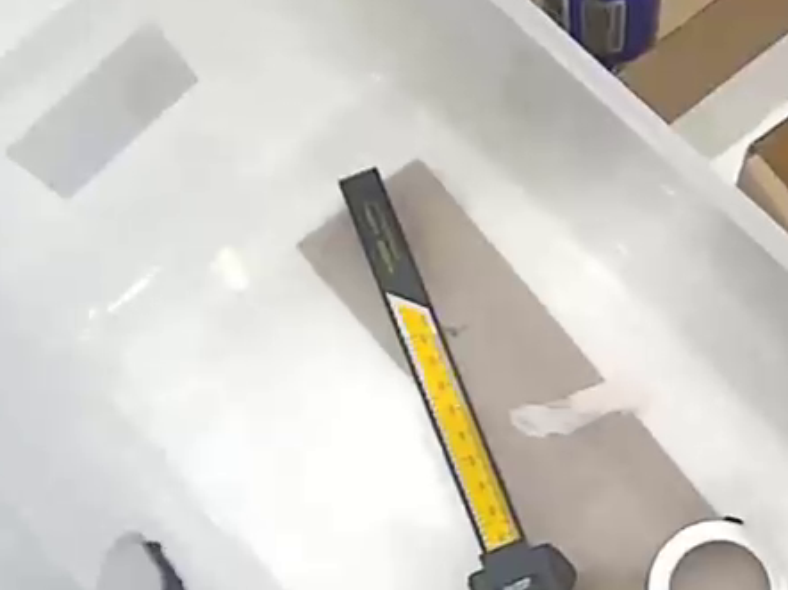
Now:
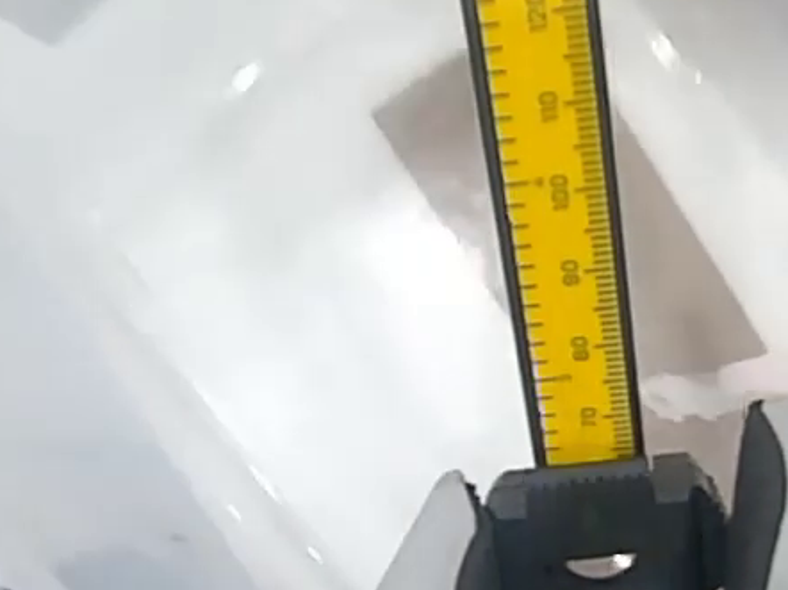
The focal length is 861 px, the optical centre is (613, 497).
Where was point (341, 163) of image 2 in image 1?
[277, 281]
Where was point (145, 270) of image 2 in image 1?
[127, 369]
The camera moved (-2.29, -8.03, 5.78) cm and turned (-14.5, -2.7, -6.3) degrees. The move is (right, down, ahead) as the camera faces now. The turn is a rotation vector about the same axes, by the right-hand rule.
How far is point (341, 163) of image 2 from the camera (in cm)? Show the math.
Same point in image 1: (277, 281)
Lens distortion: small
Corrected for the turn = (277, 281) rotated by (14.5, 2.7, 6.3) degrees = (330, -4)
Parallax in y = -4 - 163 = -167 px
Pixels from centre = -4 - 497 = -501 px
Depth = (focal length * move down - pixels from centre * move ahead) / parallax = (861 * (-8.03) - (-501) * 5.78) / (-167) = (-6913.83 - (-2895.78)) / (-167) = -4018.05 / (-167) = 24.1 cm
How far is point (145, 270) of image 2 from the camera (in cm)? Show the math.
Same point in image 1: (127, 369)
Lens distortion: too large to triangulate
Depth by eye ~ 24.3 cm
